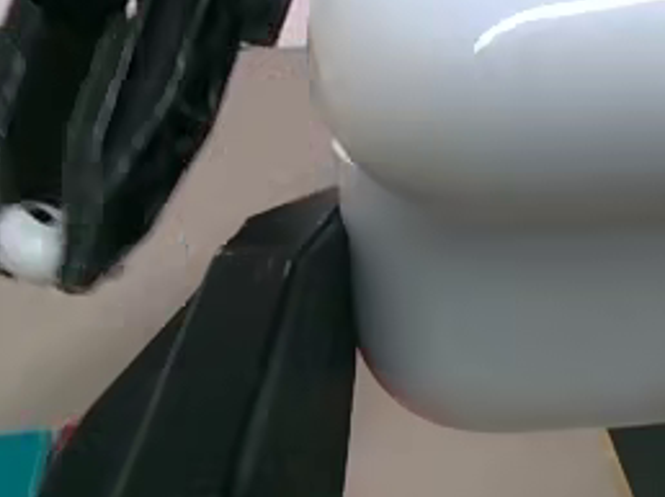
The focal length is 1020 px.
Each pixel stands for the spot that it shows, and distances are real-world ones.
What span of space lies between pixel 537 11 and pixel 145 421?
38mm

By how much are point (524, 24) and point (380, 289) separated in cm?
3.1

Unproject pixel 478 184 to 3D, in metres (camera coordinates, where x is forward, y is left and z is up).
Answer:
(0.075, -0.011, 0.005)

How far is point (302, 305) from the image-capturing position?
81mm

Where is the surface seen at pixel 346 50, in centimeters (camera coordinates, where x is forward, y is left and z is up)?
(7.6, -0.1, 1.5)

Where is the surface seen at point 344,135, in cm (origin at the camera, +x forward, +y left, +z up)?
(7.8, -0.1, 0.9)

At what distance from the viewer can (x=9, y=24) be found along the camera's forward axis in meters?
0.202

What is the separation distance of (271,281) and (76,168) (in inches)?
4.42

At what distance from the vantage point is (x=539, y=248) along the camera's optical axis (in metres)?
0.084

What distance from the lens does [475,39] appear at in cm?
7.1

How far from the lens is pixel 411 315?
0.090 meters

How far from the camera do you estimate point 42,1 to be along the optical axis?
0.647 ft

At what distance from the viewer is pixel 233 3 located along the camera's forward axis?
0.201 metres

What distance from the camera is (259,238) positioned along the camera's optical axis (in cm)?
9.2

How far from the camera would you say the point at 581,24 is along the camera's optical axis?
70 mm
